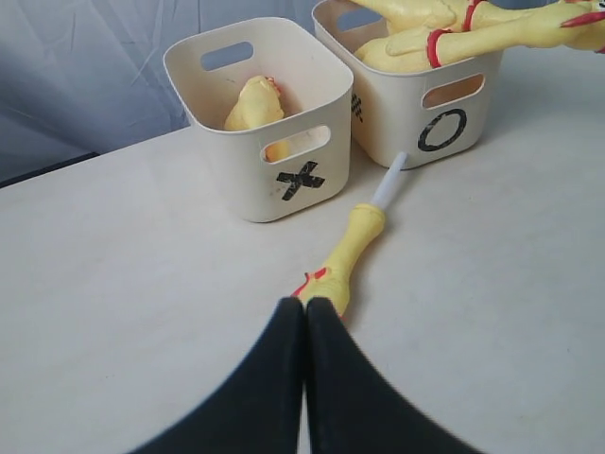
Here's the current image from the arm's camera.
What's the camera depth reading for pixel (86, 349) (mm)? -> 462 millimeters
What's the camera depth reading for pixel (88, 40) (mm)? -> 737 millimeters
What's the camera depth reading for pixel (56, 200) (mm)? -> 630 millimeters
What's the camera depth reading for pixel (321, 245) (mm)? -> 524 millimeters
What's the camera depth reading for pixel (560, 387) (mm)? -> 390 millimeters
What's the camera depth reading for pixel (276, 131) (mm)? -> 457 millimeters
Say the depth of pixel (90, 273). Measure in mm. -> 530 millimeters
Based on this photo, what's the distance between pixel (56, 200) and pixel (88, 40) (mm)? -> 274 millimeters
